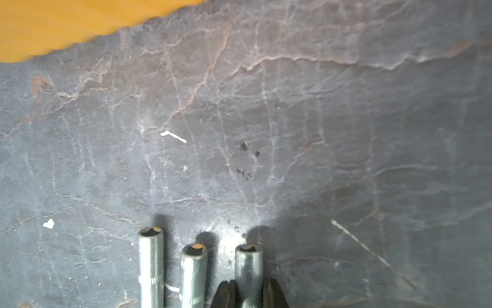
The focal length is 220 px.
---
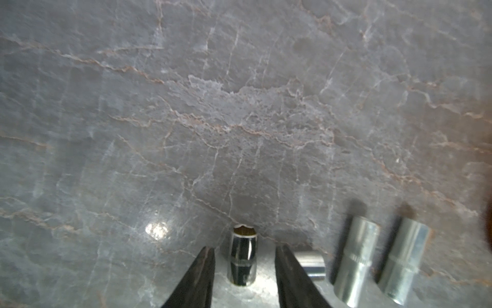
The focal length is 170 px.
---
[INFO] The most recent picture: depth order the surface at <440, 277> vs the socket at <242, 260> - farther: the surface at <440, 277>
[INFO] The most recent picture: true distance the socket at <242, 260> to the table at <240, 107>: 0.08 m
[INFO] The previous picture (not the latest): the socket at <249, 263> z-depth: 0.09 m
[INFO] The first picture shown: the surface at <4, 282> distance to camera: 0.18 m
